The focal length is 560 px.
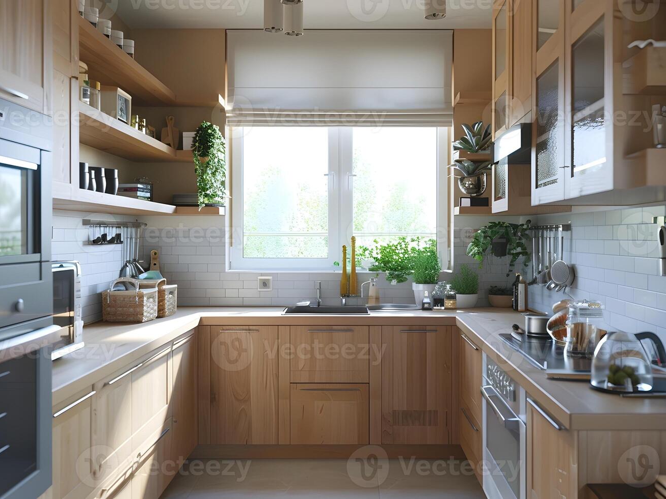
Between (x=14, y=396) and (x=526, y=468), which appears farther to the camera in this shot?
(x=526, y=468)

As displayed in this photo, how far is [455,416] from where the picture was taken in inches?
131

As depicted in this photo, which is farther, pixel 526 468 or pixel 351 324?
pixel 351 324

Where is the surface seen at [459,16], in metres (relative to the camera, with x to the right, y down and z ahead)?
(0.84, -1.54, 3.68)

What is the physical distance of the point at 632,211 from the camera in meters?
2.33

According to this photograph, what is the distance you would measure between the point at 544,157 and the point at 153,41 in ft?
9.40

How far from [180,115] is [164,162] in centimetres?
34

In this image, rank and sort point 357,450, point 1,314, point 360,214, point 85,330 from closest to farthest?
point 1,314 → point 85,330 → point 357,450 → point 360,214

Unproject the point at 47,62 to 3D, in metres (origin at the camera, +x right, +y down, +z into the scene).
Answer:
(-0.86, -0.56, 1.69)

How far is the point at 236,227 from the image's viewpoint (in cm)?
409

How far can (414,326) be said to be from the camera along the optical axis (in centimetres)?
337

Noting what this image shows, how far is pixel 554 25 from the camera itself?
7.15ft

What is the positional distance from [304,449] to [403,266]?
53.6 inches

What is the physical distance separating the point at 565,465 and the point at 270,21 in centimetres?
193

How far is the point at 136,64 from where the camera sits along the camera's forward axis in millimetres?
3021

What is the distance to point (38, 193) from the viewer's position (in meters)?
1.58

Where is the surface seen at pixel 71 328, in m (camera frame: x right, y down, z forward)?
(-1.04, 0.31, 2.24)

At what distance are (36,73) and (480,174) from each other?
8.92ft

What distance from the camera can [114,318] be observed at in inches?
123

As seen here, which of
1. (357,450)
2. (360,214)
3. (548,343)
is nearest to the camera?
(548,343)

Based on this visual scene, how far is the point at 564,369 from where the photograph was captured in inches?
76.4

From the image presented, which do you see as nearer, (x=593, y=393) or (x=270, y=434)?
(x=593, y=393)

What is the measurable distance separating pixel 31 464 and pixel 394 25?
3.39 meters
